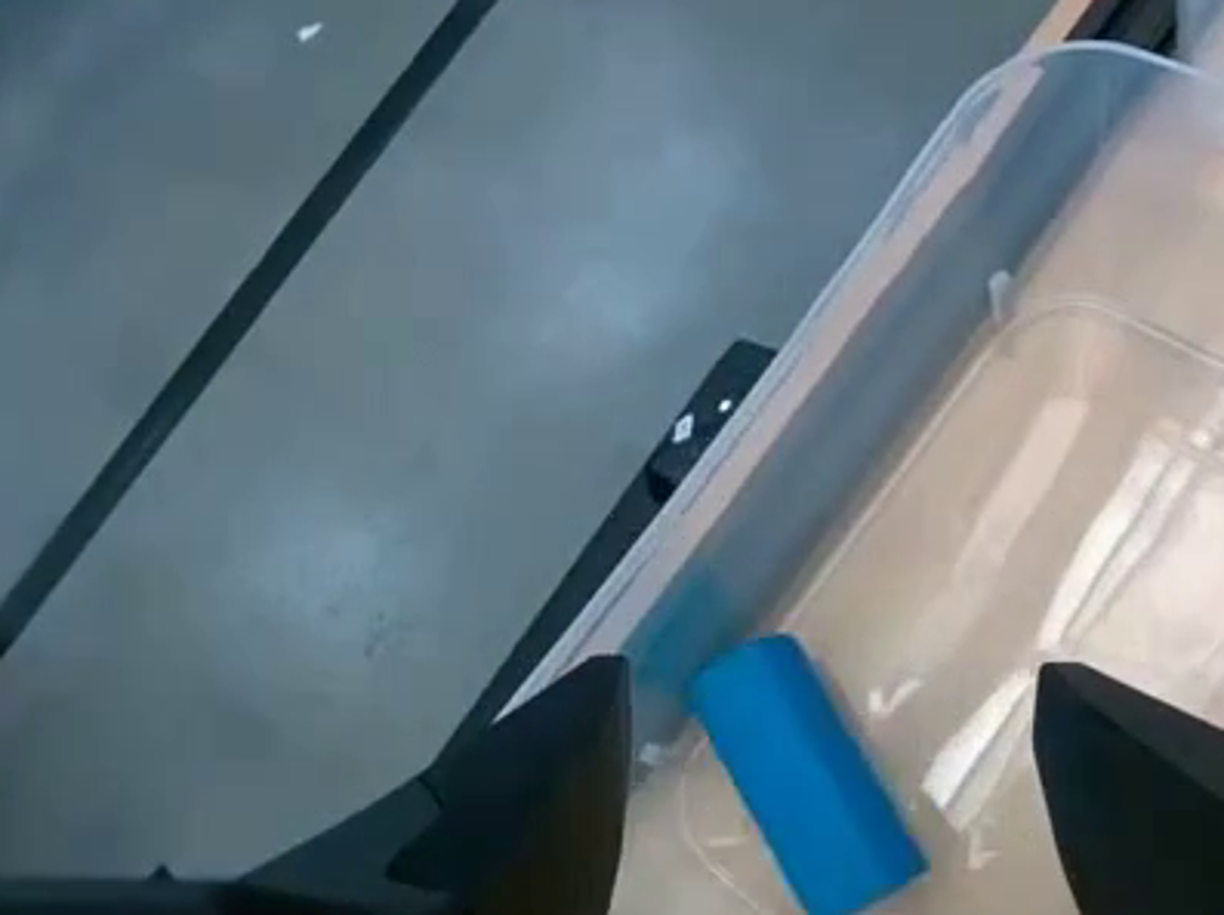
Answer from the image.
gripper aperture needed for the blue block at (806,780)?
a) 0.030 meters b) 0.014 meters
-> a) 0.030 meters
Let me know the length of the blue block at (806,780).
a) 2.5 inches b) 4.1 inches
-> a) 2.5 inches
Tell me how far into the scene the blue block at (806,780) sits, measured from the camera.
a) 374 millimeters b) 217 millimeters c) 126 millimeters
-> b) 217 millimeters
